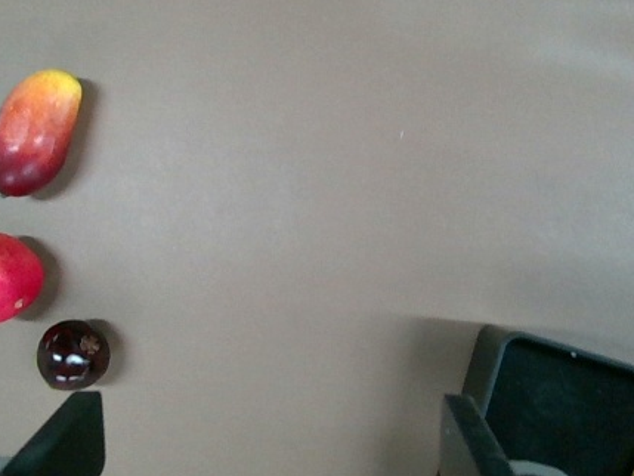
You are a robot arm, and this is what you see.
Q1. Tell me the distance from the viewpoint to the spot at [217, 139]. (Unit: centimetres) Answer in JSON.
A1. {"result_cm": 52.5}

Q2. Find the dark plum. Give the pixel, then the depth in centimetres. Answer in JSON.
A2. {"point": [70, 354], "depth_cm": 48.4}

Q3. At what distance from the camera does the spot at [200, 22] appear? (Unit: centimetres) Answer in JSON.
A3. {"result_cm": 52.5}

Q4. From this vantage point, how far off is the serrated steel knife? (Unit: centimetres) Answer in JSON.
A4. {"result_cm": null}

